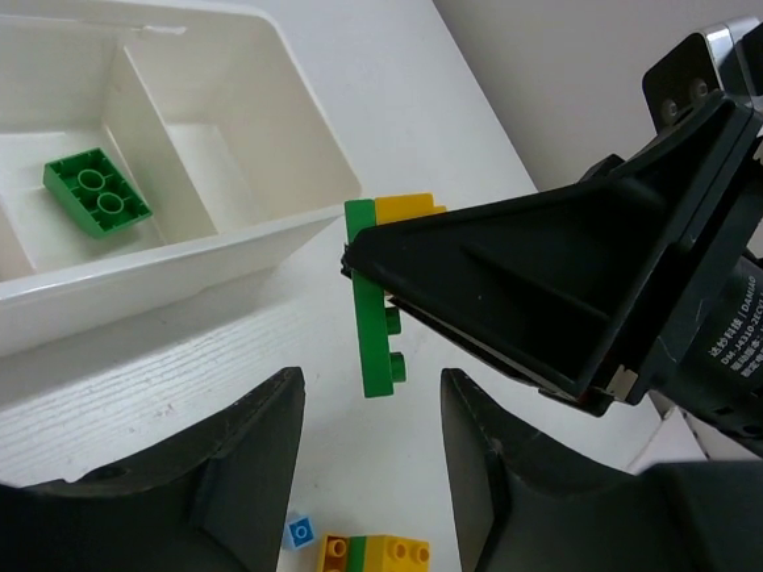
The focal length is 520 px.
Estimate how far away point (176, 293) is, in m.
0.29
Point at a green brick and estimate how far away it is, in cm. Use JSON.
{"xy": [87, 184], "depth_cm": 28.8}
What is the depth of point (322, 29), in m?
0.50
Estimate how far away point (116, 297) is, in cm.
24.6
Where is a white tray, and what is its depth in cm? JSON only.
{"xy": [192, 95], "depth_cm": 34.2}
